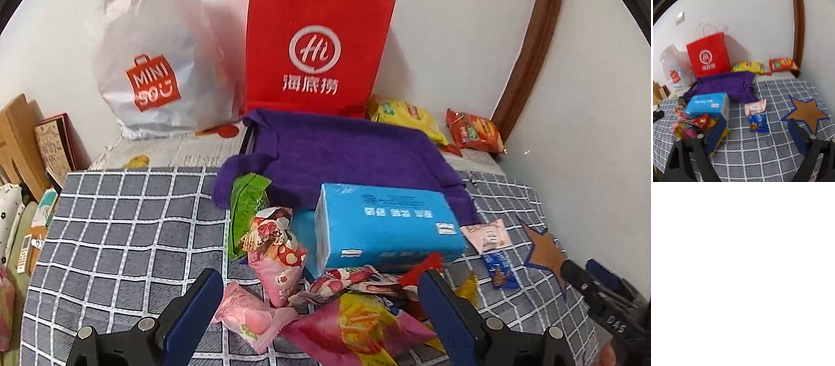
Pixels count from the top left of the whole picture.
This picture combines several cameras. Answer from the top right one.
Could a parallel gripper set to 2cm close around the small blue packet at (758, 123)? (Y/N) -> N
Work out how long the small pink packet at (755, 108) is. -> 7.2cm
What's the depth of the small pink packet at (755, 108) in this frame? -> 27.0cm
